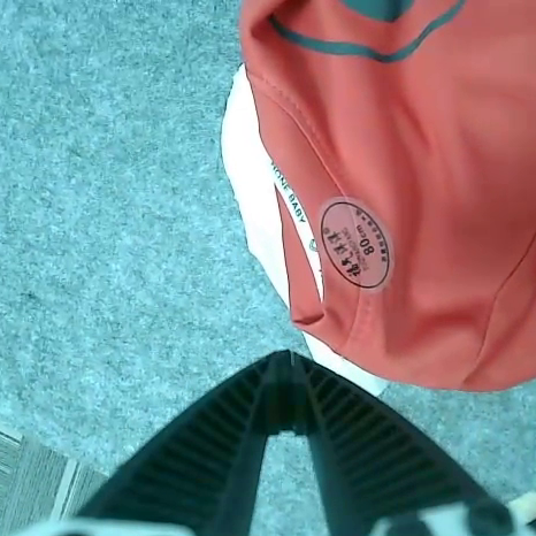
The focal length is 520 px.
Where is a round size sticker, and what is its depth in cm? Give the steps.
Pixel: (353, 238)
Edge pixels: (337, 199), (374, 288)
Size in pixels = sqrt((374 - 337)^2 + (288 - 199)^2) = 96 px
Physical size ≈ 3.5 cm
Depth = focal length * physical size / size in pixels = 520 * 3.5 / 96 = 19.0 cm
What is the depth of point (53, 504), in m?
1.086
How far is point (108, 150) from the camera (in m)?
0.262
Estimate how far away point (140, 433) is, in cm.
27.9
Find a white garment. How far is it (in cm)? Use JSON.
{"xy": [251, 171], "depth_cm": 22.3}
